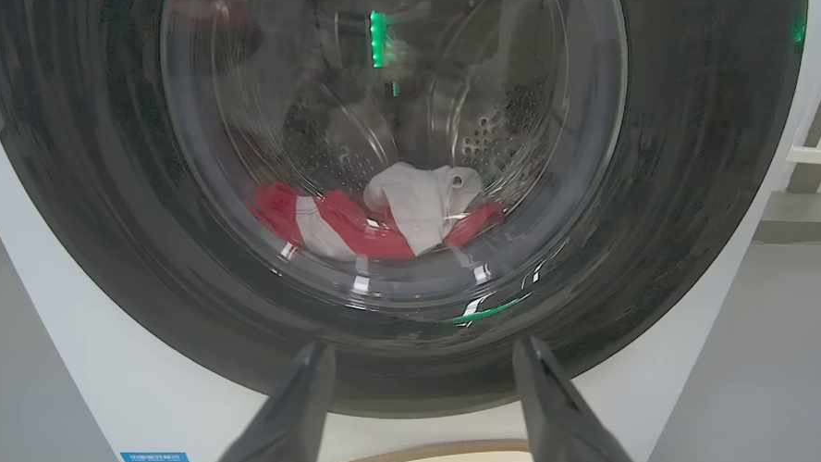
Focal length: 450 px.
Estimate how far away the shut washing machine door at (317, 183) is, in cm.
27.7
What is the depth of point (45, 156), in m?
0.249
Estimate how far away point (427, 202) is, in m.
0.418
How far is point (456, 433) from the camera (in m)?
0.454
